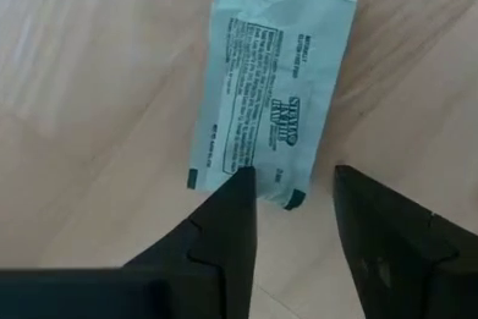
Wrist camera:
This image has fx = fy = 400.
TCP lateral offset to the packet @ (279,26) ... 5 millimetres to the left
